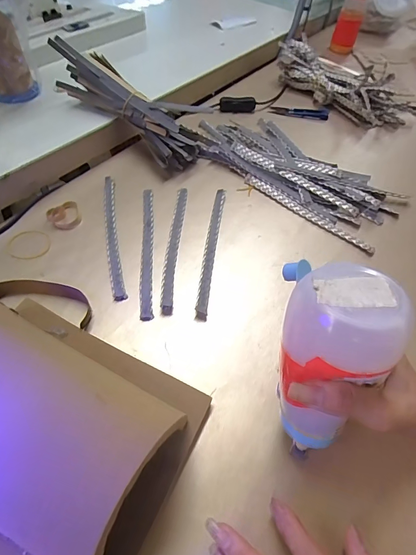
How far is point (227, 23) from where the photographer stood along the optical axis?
0.74 metres

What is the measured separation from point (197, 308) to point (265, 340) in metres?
0.07

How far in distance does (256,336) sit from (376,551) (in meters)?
0.18

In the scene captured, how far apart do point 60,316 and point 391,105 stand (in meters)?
0.63

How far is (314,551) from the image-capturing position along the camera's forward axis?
0.699ft

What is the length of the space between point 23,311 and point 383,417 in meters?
0.31

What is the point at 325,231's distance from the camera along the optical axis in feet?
1.43

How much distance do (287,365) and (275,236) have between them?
241mm

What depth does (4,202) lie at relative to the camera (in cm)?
44.6

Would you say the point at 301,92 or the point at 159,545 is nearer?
the point at 159,545

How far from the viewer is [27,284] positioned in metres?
0.35

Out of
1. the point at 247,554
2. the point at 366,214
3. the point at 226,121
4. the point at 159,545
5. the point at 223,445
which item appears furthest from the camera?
the point at 226,121

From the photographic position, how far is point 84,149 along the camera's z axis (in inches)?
18.97

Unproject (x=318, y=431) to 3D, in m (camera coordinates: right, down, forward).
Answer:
(0.075, 0.105, 0.237)

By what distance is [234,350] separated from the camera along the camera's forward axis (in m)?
0.34

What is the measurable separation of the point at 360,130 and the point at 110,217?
17.27 inches

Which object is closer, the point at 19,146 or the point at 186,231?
the point at 186,231

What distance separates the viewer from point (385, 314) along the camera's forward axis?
17.8 centimetres

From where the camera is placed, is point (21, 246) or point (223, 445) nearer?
point (223, 445)

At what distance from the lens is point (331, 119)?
0.59 meters

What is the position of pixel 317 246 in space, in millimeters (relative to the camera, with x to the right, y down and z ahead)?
(132, -37, 419)

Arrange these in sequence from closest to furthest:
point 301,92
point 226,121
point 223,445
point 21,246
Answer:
point 223,445
point 21,246
point 226,121
point 301,92

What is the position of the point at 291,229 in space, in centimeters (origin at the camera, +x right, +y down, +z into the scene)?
(10.4, -5.9, 43.3)
